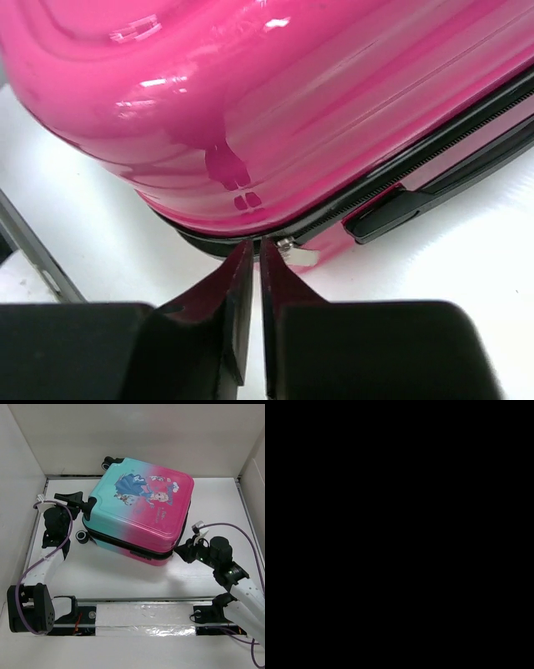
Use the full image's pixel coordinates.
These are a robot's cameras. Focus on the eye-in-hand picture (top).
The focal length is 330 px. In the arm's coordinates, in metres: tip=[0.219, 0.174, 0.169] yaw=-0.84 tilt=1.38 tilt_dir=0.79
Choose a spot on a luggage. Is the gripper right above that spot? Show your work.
Luggage: pixel (250, 100)
Spot straight below the gripper: (317, 305)
Offset right in the picture ≈ 0.019 m (measured parallel to the ground, though from here the point appears left of the landing spot)
Offset up in the picture ≈ 0.022 m
Picture right, in the arm's axes = (cos(yaw), sin(yaw)) = (cos(-0.84), sin(-0.84)) = (0.667, -0.745)
Picture up, in the arm's axes = (-sin(yaw), cos(yaw)) = (0.745, 0.667)
Move = offset right × picture right + offset up × picture up = 0.019 × (0.667, -0.745) + 0.022 × (0.745, 0.667) = (0.029, 0.001) m
Goal = tip + move = (0.219, 0.174) + (0.029, 0.001) = (0.248, 0.175) m
Distance to move = √(0.029² + 0.001²) = 0.029 m
Lined up (within 0.02 m)? 0.029 ≥ 0.02, so no
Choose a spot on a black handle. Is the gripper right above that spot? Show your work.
Black handle: pixel (392, 212)
Spot straight below the gripper: (317, 305)
Offset right in the picture ≈ 0.065 m
Offset up in the picture ≈ 0.036 m
Picture right, in the arm's axes = (cos(yaw), sin(yaw)) = (cos(-0.84), sin(-0.84)) = (0.667, -0.745)
Picture up, in the arm's axes = (-sin(yaw), cos(yaw)) = (0.745, 0.667)
Move = offset right × picture right + offset up × picture up = 0.065 × (0.667, -0.745) + 0.036 × (0.745, 0.667) = (0.070, -0.024) m
Goal = tip + move = (0.219, 0.174) + (0.070, -0.024) = (0.289, 0.150) m
Distance to move = √(0.070² + (-0.024)²) = 0.074 m
Lined up (within 0.02 m)? 0.074 ≥ 0.02, so no
